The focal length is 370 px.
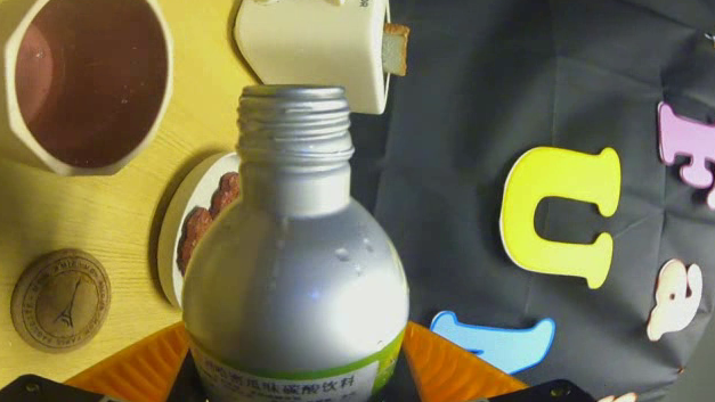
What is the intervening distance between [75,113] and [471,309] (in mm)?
671

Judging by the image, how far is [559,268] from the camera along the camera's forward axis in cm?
64.8

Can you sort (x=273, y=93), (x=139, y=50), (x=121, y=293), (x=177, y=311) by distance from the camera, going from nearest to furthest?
(x=273, y=93)
(x=139, y=50)
(x=121, y=293)
(x=177, y=311)

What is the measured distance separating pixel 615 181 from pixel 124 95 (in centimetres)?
84.7

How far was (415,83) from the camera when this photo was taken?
0.694 m

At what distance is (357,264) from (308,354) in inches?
1.10

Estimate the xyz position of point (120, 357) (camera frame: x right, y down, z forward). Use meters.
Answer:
(-0.076, 0.063, 0.097)

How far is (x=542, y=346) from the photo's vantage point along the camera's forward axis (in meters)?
0.626

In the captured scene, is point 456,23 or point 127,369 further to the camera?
point 456,23

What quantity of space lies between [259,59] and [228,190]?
17.3cm

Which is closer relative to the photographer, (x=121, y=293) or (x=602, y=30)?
(x=121, y=293)

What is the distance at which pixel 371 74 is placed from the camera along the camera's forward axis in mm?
382

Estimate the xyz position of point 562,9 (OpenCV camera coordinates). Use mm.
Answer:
(532, -514, 703)

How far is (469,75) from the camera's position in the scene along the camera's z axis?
694 mm

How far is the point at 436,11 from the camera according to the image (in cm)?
71.1

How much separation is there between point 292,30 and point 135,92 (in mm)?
242

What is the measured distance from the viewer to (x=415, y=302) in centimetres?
64.7

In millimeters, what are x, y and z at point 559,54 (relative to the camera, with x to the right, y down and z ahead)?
(471, -360, 694)

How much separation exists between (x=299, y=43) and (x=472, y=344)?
63.2cm

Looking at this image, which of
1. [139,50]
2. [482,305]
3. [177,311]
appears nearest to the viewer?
[139,50]

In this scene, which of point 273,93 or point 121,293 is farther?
point 121,293

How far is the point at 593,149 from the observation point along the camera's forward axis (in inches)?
26.50

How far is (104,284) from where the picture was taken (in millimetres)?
239
